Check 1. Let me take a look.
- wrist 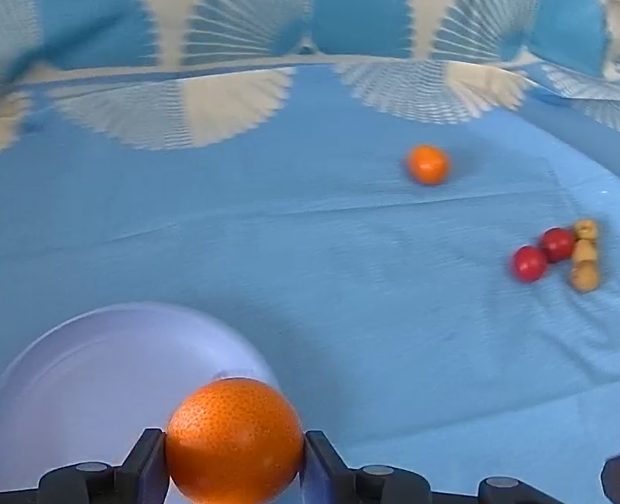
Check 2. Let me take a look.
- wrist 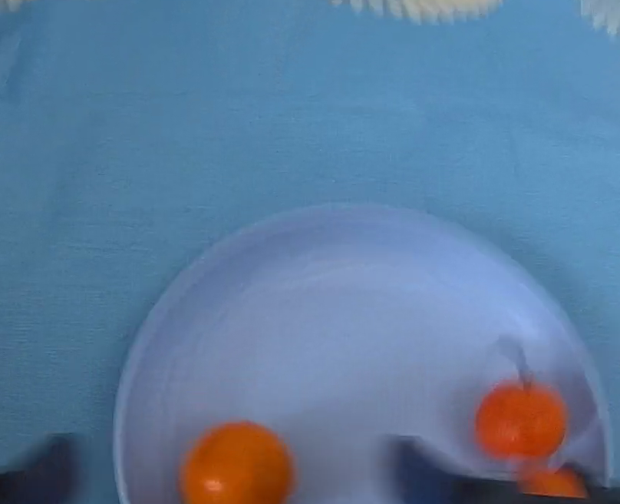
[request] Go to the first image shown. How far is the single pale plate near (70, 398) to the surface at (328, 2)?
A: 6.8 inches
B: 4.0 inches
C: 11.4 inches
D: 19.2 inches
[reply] D
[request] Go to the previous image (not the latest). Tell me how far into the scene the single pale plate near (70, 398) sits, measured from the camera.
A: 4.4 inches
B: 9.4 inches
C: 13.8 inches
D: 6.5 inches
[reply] C
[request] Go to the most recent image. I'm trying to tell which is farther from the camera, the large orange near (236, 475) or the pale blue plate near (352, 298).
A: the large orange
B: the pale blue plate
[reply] B
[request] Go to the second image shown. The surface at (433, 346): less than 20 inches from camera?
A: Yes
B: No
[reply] A
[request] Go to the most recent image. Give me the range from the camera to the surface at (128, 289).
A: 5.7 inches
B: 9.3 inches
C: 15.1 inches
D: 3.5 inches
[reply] B
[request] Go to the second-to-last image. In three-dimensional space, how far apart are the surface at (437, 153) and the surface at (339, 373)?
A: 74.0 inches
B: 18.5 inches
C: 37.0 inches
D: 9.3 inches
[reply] D
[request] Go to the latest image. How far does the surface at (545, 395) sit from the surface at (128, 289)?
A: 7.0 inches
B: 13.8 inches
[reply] A
